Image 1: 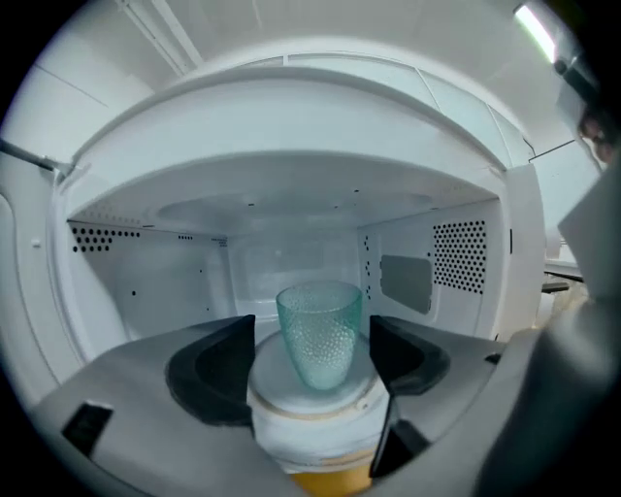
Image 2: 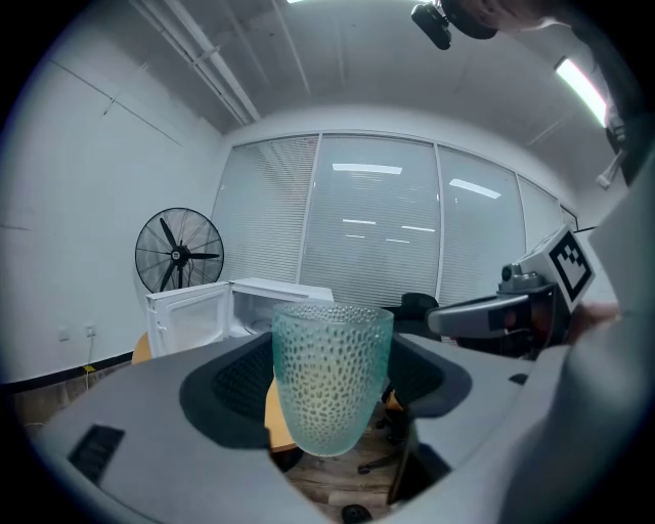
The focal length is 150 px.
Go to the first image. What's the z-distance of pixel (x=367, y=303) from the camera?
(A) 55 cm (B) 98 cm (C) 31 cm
C
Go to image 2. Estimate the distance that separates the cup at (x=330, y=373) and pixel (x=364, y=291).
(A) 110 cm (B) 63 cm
A
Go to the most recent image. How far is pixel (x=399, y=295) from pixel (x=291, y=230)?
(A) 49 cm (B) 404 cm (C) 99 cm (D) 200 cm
C
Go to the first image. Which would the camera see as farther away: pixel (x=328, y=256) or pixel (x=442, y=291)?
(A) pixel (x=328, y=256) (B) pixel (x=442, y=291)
A
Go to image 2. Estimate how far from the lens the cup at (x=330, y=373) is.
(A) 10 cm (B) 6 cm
B
